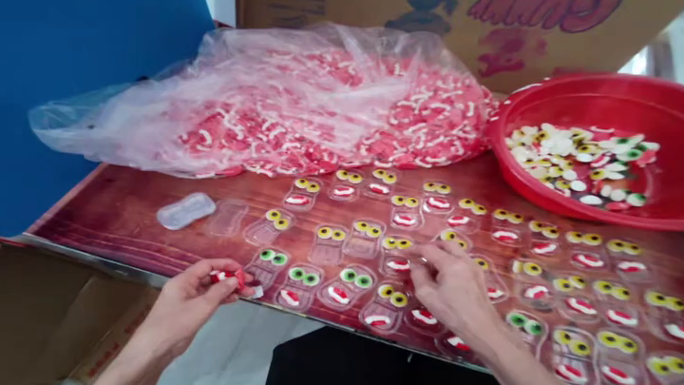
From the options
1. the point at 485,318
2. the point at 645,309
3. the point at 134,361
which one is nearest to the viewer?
the point at 134,361

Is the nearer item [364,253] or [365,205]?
[364,253]

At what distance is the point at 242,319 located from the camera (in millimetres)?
833

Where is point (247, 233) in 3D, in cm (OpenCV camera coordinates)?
(-13.5, 7.8, 40.5)

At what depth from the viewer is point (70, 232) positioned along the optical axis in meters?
0.390

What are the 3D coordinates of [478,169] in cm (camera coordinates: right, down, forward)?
(21.5, -4.4, 51.2)

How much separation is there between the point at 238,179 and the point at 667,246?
62.3cm

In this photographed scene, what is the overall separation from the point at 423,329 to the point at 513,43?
57.6 cm

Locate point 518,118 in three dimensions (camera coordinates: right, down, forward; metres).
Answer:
(0.253, -0.138, 0.481)

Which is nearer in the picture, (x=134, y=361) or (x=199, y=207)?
(x=134, y=361)

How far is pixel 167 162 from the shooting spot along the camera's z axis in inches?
16.55

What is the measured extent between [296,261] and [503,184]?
0.355m

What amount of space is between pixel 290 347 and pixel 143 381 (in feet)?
0.681

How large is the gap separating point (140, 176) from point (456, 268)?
49.0cm

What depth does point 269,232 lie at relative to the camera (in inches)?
16.02

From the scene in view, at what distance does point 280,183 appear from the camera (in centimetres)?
46.2

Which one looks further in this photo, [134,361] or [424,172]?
[424,172]

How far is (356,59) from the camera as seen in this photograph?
0.472 m

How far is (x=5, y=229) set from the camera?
577 mm

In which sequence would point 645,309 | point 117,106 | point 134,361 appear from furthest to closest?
point 645,309 > point 117,106 > point 134,361

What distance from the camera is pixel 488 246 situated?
414 millimetres

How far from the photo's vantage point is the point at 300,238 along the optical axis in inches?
15.91

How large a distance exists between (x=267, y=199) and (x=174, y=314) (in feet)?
0.794
